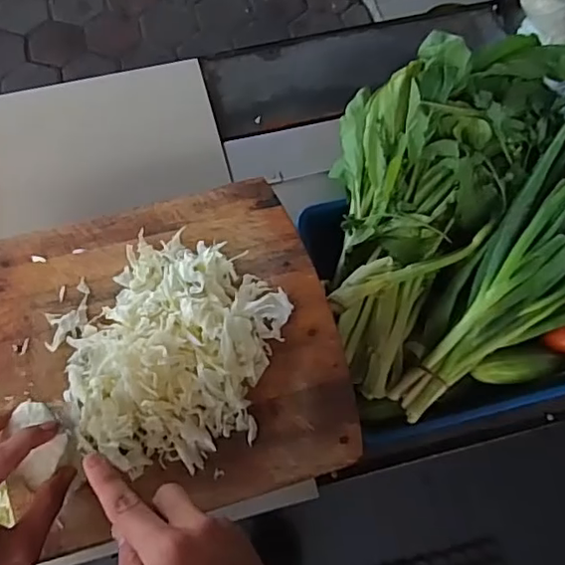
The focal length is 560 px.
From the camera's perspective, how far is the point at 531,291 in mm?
593

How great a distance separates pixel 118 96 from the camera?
2.444 ft

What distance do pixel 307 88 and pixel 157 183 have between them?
0.260 metres

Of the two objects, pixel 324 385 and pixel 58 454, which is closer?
pixel 58 454

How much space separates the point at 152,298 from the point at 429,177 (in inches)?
13.30

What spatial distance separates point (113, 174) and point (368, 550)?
3.796 ft

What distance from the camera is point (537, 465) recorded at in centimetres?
132.5

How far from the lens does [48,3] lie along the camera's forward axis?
1.907m

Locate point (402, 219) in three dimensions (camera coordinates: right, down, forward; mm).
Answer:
(122, -71, 609)

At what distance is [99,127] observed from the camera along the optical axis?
73.8 cm

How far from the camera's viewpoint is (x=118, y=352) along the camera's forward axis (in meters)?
0.466

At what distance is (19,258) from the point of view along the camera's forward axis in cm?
51.4

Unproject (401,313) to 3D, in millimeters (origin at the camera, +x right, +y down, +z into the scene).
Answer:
(117, 28, 601)

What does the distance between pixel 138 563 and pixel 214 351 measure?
0.599 ft

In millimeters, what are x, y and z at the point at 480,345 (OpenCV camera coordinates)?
(195, 59, 601)

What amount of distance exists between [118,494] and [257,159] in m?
0.492

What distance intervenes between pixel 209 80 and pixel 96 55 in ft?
4.224

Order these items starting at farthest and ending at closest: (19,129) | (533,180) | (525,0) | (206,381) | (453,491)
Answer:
(453,491), (525,0), (19,129), (533,180), (206,381)

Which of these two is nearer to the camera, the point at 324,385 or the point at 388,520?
the point at 324,385

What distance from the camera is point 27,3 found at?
1.902 meters

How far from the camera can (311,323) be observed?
0.522 meters

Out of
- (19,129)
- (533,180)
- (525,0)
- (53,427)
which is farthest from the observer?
(525,0)

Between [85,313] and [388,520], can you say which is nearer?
[85,313]
